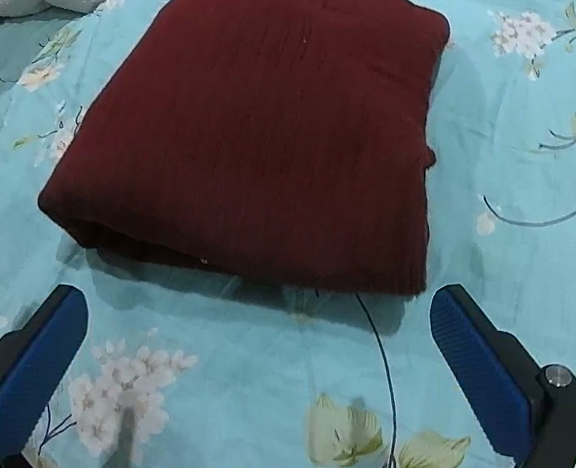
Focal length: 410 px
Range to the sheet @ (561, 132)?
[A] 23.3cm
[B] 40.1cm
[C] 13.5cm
A
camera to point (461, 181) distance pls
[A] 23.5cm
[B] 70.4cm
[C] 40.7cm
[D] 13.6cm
A
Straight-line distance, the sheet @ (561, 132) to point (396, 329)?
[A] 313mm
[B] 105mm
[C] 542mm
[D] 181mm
D
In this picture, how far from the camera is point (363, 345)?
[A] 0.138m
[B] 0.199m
B
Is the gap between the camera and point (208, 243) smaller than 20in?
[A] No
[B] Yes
B
